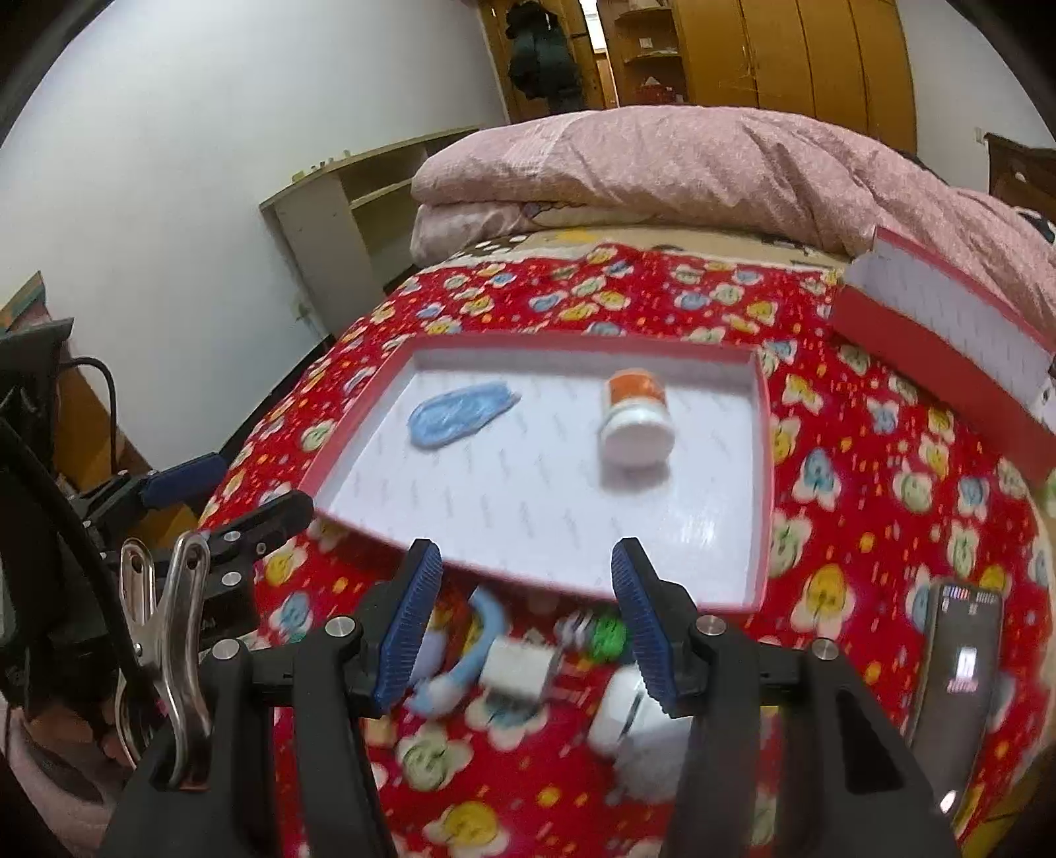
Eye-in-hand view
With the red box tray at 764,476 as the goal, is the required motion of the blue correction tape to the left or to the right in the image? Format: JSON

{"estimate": "right"}

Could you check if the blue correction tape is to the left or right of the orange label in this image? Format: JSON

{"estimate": "left"}

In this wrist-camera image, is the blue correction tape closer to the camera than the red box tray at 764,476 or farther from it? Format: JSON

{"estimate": "farther"}

